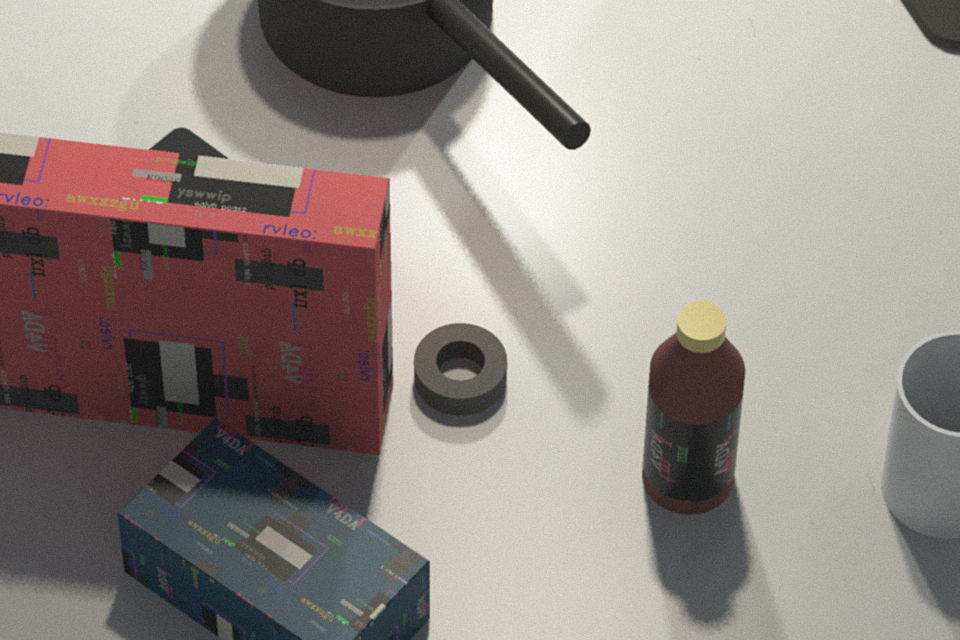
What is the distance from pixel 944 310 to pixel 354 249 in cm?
45.6

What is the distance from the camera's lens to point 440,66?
2682 millimetres

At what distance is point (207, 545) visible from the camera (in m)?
2.385

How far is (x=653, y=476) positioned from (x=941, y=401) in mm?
192

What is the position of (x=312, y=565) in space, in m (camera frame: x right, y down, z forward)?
(-0.102, 0.150, 2.377)

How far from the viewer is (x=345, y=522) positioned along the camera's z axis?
2396 mm

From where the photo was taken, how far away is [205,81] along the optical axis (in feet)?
8.843

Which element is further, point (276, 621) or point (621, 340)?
point (621, 340)

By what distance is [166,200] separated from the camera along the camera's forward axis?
2355mm

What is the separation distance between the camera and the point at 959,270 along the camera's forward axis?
8.536ft

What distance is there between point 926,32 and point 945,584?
45.4 cm

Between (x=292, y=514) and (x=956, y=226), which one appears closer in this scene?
(x=292, y=514)

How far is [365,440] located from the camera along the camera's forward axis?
2496mm

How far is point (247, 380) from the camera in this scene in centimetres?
246.2

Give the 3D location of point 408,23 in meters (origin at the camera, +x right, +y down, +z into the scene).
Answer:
(-0.048, -0.200, 2.628)

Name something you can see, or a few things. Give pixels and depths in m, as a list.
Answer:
- bottle [693,413]: 2.393 m

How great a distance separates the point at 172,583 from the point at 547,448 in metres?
0.266
